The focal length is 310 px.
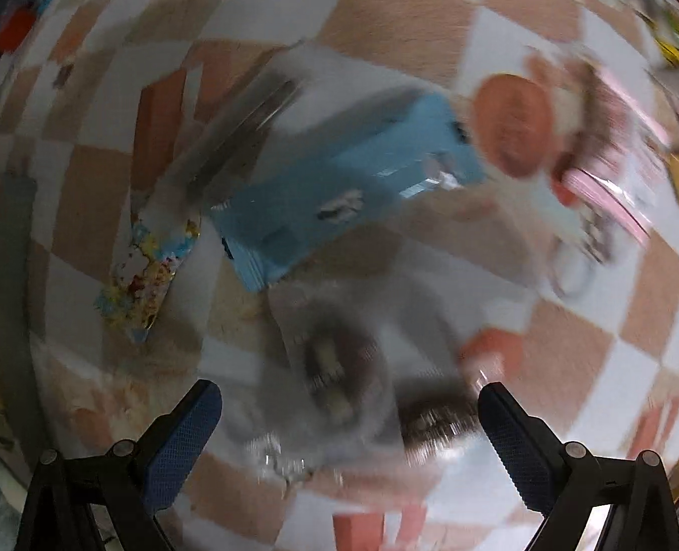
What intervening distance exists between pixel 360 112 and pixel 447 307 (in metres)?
0.084

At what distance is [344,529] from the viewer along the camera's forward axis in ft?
0.446

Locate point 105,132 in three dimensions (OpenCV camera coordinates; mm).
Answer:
(-124, -78, 116)

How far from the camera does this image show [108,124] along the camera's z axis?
4.54 inches

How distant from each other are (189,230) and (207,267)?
1.8 cm

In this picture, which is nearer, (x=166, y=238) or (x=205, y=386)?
(x=205, y=386)

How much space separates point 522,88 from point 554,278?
87 millimetres

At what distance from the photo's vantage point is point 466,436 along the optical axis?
121 millimetres

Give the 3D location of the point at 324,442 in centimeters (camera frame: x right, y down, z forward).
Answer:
(-0.7, 7.5, 12.4)

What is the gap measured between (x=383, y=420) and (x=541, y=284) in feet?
0.293

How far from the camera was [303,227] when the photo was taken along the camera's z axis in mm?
111

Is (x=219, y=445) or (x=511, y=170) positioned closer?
(x=511, y=170)

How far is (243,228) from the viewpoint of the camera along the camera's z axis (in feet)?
0.368

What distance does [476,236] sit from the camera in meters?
0.112

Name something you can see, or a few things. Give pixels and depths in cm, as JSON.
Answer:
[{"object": "pink packet", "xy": [601, 191], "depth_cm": 9.8}, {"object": "light blue packet", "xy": [355, 186], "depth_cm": 10.8}]

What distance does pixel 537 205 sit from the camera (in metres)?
0.108

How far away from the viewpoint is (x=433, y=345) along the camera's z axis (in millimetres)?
117

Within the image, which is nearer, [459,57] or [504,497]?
[459,57]
